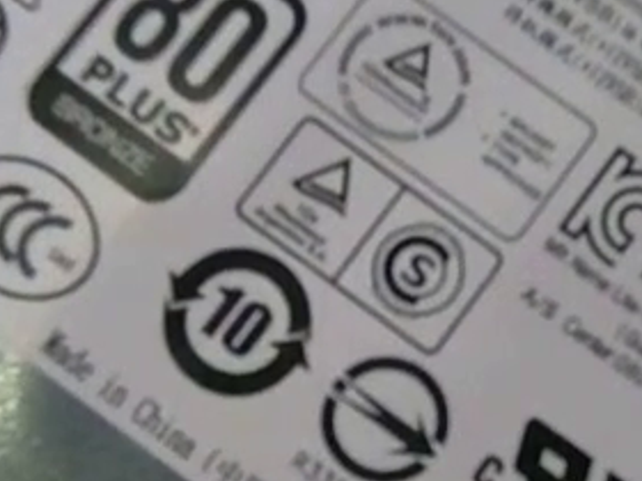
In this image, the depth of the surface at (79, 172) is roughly five centimetres.
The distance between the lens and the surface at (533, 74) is four centimetres.
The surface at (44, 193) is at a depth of five centimetres.
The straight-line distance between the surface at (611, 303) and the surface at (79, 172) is three centimetres.
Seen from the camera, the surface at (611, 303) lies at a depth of four centimetres.
